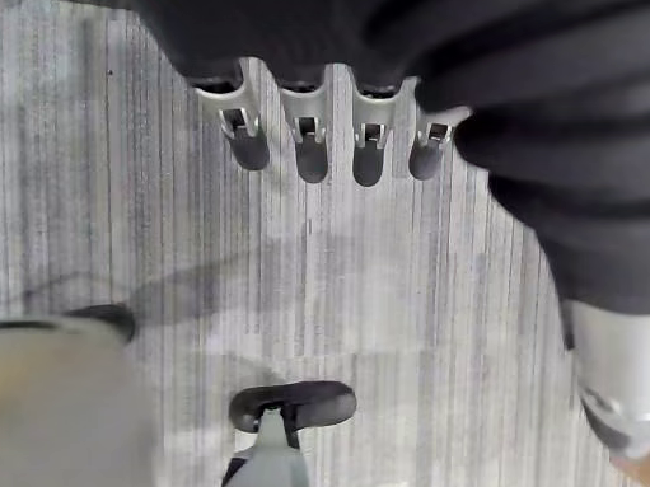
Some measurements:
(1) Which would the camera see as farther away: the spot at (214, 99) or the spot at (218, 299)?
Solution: Between the spot at (214, 99) and the spot at (218, 299), the more distant from the lens is the spot at (218, 299).
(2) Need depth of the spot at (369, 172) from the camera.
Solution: The spot at (369, 172) is at a depth of 20 centimeters.
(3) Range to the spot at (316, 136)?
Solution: The spot at (316, 136) is at a depth of 17 centimeters.
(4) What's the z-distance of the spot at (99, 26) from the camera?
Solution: Measured from the camera, the spot at (99, 26) is 55 centimeters away.
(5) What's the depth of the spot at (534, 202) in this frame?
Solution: From the look of it, the spot at (534, 202) is 6 centimeters from the camera.
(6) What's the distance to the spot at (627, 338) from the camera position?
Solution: The distance from the camera to the spot at (627, 338) comes out to 6 centimeters.
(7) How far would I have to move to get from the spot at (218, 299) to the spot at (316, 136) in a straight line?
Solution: The actual distance between the spot at (218, 299) and the spot at (316, 136) is close to 46 centimeters.
